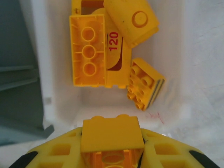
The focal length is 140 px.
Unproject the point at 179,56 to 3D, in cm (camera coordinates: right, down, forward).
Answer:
(8.9, -3.6, 17.7)

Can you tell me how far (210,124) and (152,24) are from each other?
167 millimetres

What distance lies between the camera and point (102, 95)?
0.630 feet

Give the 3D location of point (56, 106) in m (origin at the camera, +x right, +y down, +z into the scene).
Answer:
(-0.046, 0.019, 0.117)

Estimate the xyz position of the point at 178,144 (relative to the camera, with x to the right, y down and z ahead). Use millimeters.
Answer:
(33, 29, 66)

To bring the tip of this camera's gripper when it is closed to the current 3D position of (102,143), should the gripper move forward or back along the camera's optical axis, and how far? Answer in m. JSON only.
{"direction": "back", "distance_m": 0.029}

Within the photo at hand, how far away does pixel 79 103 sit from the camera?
0.587 feet

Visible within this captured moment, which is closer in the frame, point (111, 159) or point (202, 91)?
point (111, 159)

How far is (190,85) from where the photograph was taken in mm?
182

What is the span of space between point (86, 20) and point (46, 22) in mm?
36

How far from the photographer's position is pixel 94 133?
0.067 meters

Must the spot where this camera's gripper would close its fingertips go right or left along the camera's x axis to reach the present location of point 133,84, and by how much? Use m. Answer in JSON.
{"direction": "right", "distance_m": 0.023}

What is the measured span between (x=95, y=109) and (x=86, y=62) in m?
0.081

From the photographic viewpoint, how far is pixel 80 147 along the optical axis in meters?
0.064

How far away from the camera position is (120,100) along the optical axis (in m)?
0.192

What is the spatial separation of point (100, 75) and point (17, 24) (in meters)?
0.123

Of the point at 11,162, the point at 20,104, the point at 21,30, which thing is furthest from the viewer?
the point at 11,162

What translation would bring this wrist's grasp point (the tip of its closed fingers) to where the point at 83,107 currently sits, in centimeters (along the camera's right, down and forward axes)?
(-3.9, -0.3, 9.9)

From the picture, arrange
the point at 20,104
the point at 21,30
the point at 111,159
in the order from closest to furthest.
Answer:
the point at 111,159 → the point at 20,104 → the point at 21,30

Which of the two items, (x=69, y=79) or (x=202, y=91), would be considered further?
(x=202, y=91)

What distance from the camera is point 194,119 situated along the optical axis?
0.625 ft

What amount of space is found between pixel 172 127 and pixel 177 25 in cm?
13.7

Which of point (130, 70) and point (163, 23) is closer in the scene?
point (130, 70)

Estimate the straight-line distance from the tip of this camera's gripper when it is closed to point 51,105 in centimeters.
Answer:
5.9

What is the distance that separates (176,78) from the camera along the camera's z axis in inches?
7.16

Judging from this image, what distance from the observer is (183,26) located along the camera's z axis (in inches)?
6.70

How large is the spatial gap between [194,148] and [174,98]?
0.438 ft
